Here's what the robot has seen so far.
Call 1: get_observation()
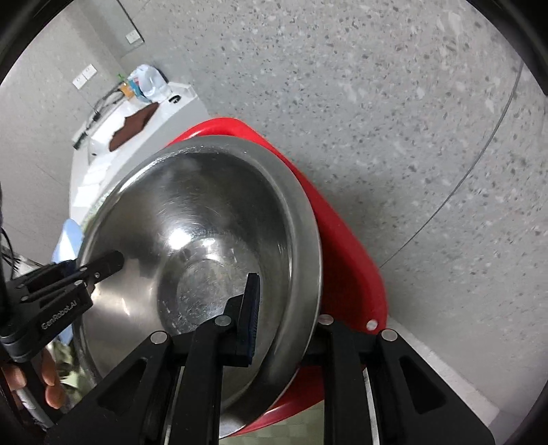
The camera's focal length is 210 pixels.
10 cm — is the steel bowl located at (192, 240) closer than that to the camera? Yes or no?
No
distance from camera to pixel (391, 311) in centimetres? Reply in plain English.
Along the camera's viewing axis, pixel (391, 311) is 76.9 cm out.
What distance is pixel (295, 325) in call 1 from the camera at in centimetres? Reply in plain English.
The camera sees pixel (295, 325) in call 1 at a depth of 7.2 cm.
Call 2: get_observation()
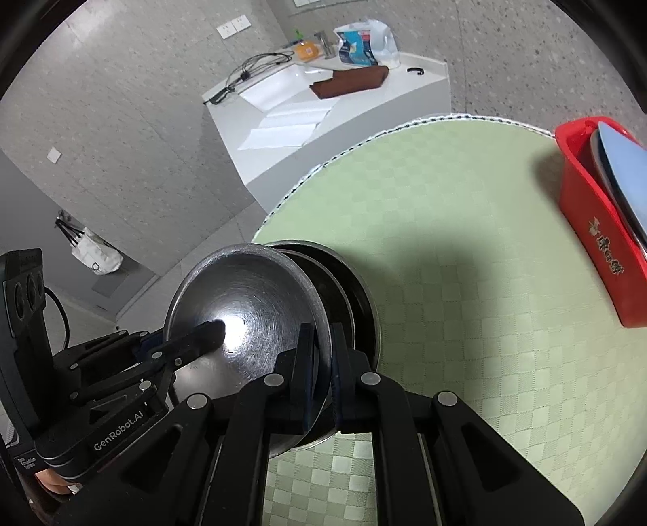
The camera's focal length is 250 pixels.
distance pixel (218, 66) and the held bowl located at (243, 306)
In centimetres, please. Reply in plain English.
The actual distance between pixel (218, 66) and the held bowl located at (243, 306) is close to 149.6 cm.
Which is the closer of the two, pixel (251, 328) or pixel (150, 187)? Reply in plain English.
Of the two, pixel (251, 328) and pixel (150, 187), the one nearest the camera is pixel (251, 328).
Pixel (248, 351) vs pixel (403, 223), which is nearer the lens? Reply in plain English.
For pixel (248, 351) versus pixel (403, 223), closer to the camera is pixel (248, 351).
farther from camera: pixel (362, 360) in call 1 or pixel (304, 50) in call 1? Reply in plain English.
Checking pixel (362, 360) in call 1 against pixel (304, 50) in call 1, the farther from the camera turns out to be pixel (304, 50) in call 1.
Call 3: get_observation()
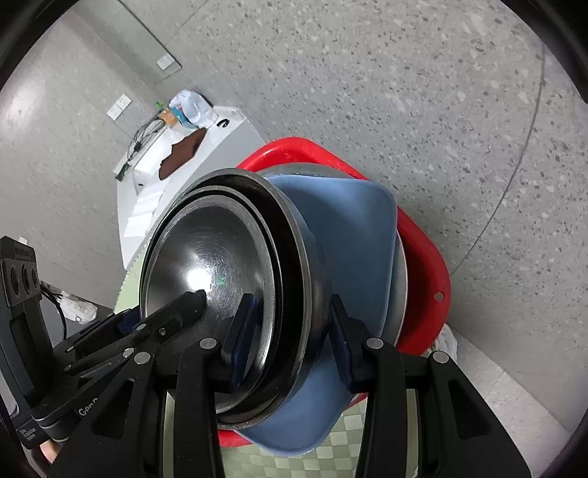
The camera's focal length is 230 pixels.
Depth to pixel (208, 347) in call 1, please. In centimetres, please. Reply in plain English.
Pixel (208, 347) in call 1 sits 6.1 cm from the camera.
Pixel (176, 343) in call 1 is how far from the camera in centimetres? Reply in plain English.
The camera is separated from pixel (176, 343) in call 1 by 6.8 cm.
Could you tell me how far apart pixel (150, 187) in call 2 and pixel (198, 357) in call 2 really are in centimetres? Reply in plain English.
The straight-line distance between pixel (150, 187) in call 2 and pixel (198, 357) in call 2 is 164.5 cm.
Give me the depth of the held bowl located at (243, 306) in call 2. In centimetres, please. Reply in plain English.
The held bowl located at (243, 306) in call 2 lies at roughly 14.3 cm from the camera.
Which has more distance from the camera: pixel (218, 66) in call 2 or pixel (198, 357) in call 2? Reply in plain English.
Between pixel (198, 357) in call 2 and pixel (218, 66) in call 2, the one lying at greater depth is pixel (218, 66) in call 2.
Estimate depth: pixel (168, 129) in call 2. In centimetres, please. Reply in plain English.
Along the camera's viewing axis, pixel (168, 129) in call 2 is 109.9 cm out.
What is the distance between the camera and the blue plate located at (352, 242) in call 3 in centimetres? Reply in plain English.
The estimated depth of the blue plate located at (352, 242) in call 3 from the camera is 12.2 cm.
